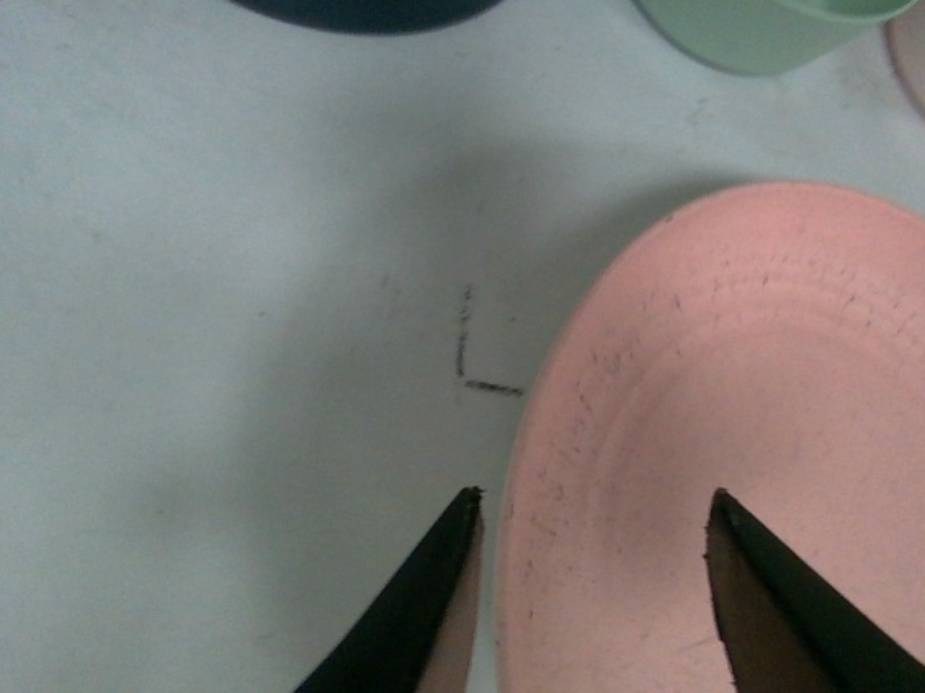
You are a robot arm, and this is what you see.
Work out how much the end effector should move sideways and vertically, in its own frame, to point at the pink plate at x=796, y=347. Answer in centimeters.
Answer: 8.1 cm to the right, 3.4 cm down.
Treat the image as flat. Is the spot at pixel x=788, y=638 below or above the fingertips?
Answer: Below.
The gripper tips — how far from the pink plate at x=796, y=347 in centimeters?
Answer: Approx. 13.9 cm.
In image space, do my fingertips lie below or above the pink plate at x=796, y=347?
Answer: Below.
